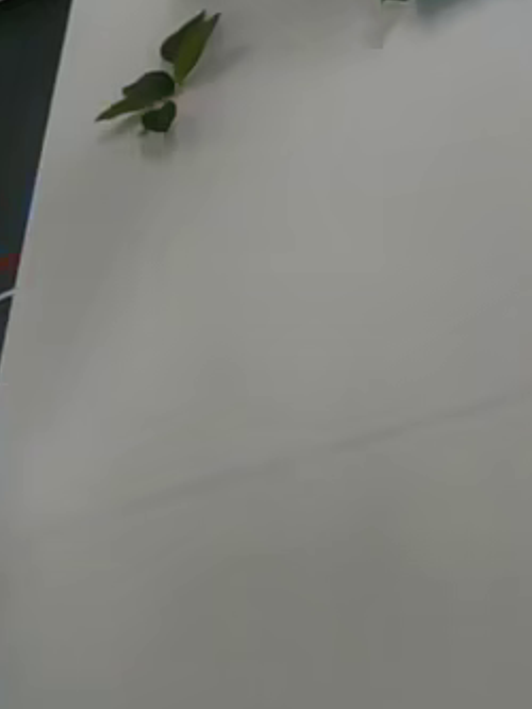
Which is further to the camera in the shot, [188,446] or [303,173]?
[303,173]

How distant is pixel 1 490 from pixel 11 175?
1745 mm

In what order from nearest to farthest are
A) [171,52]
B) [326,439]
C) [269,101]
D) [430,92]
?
[326,439], [430,92], [269,101], [171,52]

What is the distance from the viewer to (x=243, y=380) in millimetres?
455

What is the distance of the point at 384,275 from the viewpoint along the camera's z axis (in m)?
0.447

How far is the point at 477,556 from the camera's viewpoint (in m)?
0.350

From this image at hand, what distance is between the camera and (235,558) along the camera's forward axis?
0.402m

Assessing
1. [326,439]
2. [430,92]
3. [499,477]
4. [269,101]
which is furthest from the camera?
[269,101]

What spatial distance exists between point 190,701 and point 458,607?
0.122m

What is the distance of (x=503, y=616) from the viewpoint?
0.334 m

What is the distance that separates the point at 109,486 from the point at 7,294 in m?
1.471

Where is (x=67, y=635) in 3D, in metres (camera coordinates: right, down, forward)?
(-0.093, 0.132, 0.423)

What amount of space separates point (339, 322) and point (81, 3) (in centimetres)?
51.5

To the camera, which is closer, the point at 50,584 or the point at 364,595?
the point at 364,595

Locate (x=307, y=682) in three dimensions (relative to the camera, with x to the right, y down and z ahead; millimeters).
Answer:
(18, 133, 357)

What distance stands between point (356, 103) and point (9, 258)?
1525 millimetres

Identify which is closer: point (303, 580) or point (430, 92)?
point (303, 580)

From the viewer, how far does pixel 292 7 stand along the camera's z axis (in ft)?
2.043

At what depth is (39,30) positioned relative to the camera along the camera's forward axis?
243.4 cm

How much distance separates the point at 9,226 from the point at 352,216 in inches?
64.96

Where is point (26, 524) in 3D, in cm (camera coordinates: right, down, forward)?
(-12.6, 8.9, 47.1)

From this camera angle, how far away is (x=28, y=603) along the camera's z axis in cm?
44.4

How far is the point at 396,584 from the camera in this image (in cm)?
36.0
